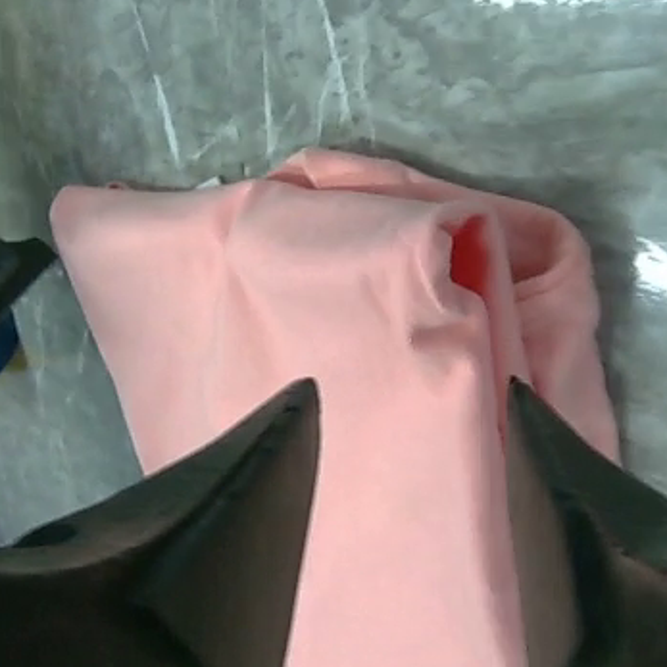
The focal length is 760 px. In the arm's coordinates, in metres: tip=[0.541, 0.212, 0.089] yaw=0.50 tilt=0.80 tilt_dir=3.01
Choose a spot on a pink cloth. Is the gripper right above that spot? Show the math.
Pink cloth: at (393, 285)
Spot straight below the gripper: (509, 334)
Offset right in the image ~ -0.023 m
Offset up in the image ~ 0.010 m
Image right, in the arm's axes = (cos(yaw), sin(yaw)) = (cos(0.50), sin(0.50)) = (0.878, 0.479)
Image up, in the arm's axes = (-sin(yaw), cos(yaw)) = (-0.479, 0.878)
Move = offset right * image right + offset up * image up = -0.023 * (0.878, 0.479) + 0.010 * (-0.479, 0.878) = (-0.025, -0.002) m
Target = tip + move = (0.541, 0.212) + (-0.025, -0.002) = (0.516, 0.210) m
Length of the move = sqrt((-0.025)**2 + (-0.002)**2) = 0.025 m
Lined up (within 0.02 m)? 0.025 >= 0.02, so no
